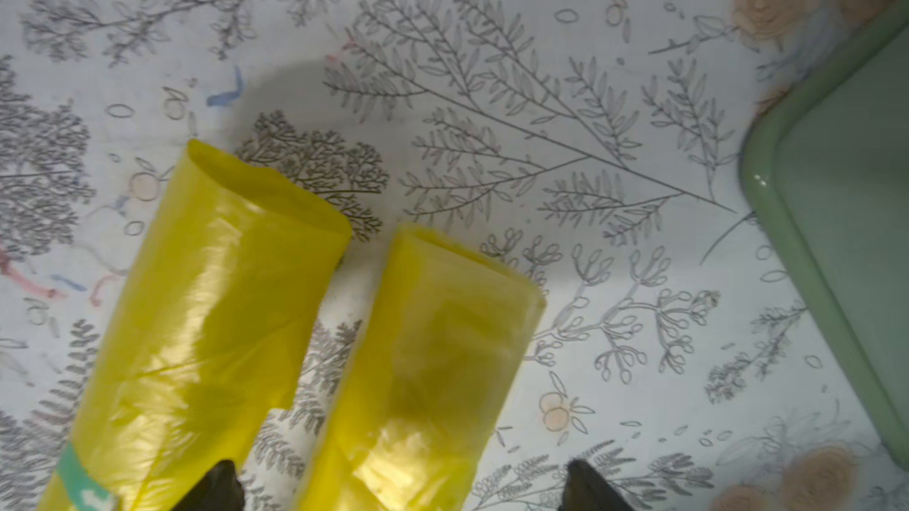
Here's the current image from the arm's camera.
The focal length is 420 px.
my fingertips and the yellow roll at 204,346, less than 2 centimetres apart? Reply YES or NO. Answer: NO.
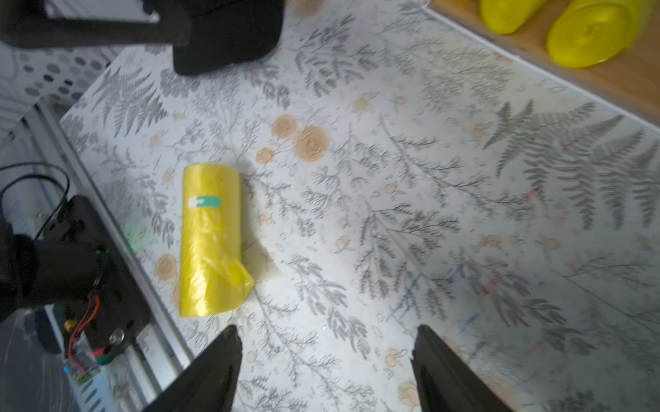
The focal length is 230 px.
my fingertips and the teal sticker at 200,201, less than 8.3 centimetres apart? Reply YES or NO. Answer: NO.
